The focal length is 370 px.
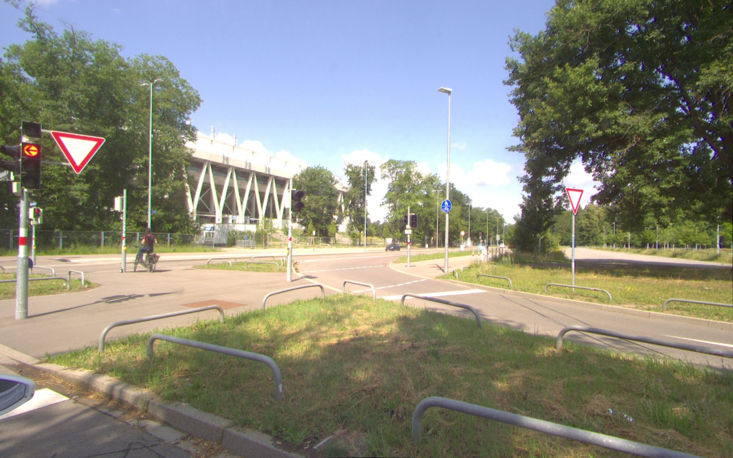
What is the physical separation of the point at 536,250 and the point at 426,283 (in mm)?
21795

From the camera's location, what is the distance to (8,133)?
3407 centimetres

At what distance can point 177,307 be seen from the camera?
26.1 ft

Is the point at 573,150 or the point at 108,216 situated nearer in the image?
the point at 573,150

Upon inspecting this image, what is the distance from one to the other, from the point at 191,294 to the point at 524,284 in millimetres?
10397

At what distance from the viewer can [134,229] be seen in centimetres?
4236

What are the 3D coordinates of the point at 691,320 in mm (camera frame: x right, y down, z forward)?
(6654, 1664, 7673)

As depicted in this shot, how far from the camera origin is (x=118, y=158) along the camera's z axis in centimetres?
4277

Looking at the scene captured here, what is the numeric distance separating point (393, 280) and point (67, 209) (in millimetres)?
39610

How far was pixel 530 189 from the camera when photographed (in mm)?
18177

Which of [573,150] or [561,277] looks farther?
[573,150]

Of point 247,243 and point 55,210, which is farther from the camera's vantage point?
point 247,243

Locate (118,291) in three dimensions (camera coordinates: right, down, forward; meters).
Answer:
(-6.69, 1.42, 10.09)

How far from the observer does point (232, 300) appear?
8.94m

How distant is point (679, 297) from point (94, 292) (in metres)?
15.3

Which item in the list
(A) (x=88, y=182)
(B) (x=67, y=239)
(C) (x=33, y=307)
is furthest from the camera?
(A) (x=88, y=182)

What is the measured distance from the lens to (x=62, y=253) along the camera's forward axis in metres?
32.7

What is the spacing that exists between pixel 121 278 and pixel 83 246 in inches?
1084

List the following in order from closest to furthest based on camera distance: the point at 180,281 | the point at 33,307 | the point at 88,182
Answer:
1. the point at 33,307
2. the point at 180,281
3. the point at 88,182

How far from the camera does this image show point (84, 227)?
38.2 meters

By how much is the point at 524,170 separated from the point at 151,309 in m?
16.9

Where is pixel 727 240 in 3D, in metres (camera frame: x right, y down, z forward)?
(38.55, 0.47, 40.06)

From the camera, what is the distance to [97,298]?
29.2 feet
